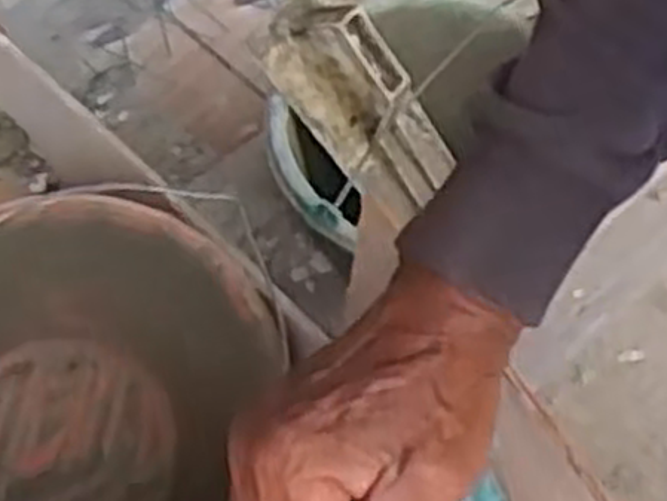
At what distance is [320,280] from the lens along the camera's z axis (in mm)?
1027

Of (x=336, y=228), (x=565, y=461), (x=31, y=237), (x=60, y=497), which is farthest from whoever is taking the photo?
(x=336, y=228)

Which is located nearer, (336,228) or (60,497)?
(60,497)

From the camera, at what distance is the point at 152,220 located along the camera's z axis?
661 mm

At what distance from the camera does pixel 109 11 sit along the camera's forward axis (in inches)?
46.70

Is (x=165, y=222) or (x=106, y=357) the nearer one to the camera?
(x=165, y=222)

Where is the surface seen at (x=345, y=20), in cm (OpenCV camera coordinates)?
(0.9, -17.9, 89.5)

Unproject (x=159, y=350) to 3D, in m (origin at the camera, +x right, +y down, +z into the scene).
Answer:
(-0.120, 0.069, 0.782)

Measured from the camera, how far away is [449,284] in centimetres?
36.3

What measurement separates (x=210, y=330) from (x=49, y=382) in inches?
4.50

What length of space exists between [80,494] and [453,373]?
0.460m

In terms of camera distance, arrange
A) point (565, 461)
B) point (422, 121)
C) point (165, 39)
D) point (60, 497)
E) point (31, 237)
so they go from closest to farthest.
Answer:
1. point (565, 461)
2. point (31, 237)
3. point (60, 497)
4. point (422, 121)
5. point (165, 39)

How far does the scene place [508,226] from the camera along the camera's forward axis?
0.359m

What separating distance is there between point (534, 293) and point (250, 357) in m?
0.440

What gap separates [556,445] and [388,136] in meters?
0.439

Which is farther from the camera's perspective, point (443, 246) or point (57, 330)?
point (57, 330)

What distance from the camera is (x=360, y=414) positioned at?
0.341 metres

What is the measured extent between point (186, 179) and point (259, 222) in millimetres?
90

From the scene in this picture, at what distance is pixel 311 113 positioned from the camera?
91.5 cm

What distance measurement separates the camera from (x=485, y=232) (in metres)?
0.361

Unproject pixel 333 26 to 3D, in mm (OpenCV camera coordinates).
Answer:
(0, -175, 898)

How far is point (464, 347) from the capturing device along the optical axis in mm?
355

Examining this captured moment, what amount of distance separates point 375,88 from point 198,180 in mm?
225
